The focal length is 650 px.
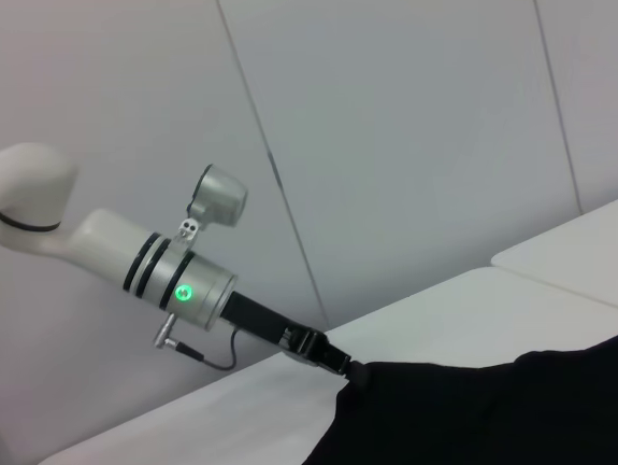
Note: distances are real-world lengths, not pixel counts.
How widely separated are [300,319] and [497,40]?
0.454m

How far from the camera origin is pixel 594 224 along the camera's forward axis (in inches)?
34.22

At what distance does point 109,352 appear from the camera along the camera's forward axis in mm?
813

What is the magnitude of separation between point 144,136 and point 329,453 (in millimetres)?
437

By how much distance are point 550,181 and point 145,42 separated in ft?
1.896

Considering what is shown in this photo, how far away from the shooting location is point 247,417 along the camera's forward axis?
68.0 cm

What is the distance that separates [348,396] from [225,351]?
0.279m

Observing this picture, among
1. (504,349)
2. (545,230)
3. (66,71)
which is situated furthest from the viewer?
(545,230)

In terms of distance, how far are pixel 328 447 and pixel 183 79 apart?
46.0 centimetres

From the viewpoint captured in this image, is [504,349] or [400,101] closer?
[504,349]

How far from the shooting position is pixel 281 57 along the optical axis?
80.4 centimetres

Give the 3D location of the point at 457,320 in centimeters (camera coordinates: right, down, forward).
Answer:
(16.6, 9.8, 73.0)

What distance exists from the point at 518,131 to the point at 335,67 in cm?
27.5

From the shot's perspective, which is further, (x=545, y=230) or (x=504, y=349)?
(x=545, y=230)

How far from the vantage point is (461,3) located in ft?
2.757

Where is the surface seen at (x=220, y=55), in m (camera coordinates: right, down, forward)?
(-0.106, -0.213, 0.786)

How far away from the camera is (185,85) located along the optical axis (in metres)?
0.784

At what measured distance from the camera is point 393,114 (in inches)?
33.62

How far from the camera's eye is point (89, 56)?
75.1cm

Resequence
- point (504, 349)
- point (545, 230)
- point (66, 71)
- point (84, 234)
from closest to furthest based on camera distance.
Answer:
point (84, 234), point (504, 349), point (66, 71), point (545, 230)

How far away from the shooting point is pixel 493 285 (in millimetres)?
789

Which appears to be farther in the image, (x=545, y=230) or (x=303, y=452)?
(x=545, y=230)

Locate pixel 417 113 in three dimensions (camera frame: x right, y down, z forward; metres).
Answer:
(0.144, -0.157, 0.861)
